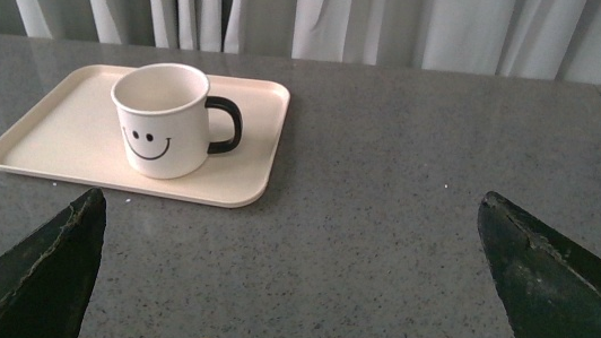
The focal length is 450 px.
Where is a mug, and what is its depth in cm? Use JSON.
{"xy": [158, 137], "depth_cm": 41.0}
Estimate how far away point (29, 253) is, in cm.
7.5
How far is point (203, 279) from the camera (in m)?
0.356
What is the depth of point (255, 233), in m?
0.395
